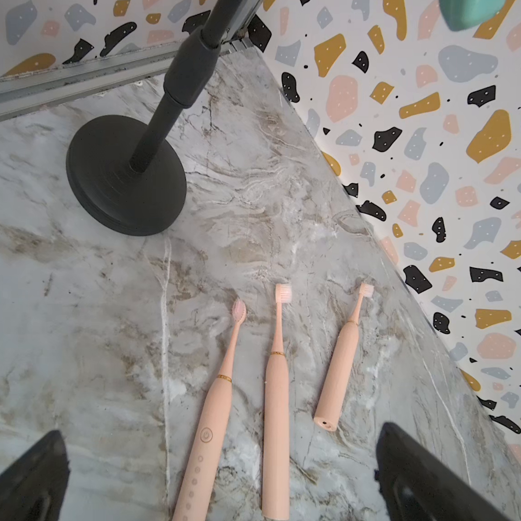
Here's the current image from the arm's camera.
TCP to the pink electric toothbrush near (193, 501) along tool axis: 7.0 centimetres
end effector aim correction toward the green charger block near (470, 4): 9.5 centimetres right; 11.9 centimetres up
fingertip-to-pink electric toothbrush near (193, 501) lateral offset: 1.8 centimetres left
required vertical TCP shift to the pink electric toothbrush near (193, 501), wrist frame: 16.2 centimetres down
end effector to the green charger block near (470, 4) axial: 8.2 centimetres
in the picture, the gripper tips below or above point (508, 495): above
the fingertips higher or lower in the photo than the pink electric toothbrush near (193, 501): higher
